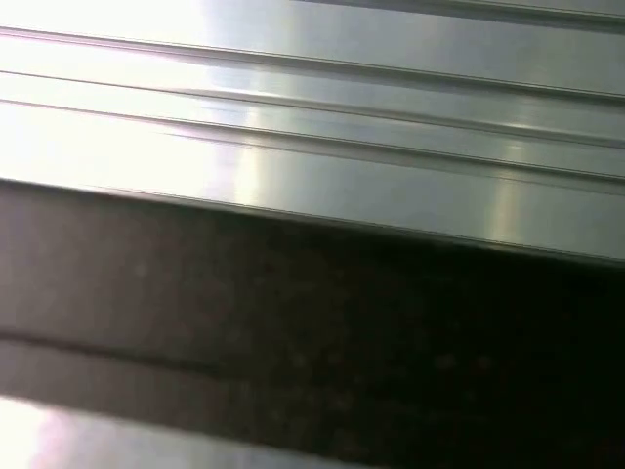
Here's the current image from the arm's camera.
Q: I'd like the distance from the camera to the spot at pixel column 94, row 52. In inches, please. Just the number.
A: 8.1
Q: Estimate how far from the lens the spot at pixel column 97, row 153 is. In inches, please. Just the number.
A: 8.0
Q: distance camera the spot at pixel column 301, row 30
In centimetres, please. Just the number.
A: 19.5
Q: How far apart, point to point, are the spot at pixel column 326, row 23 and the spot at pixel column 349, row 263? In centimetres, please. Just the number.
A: 12.1
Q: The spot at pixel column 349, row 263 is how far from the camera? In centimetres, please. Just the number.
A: 18.4
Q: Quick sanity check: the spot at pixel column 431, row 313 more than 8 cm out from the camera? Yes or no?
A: Yes
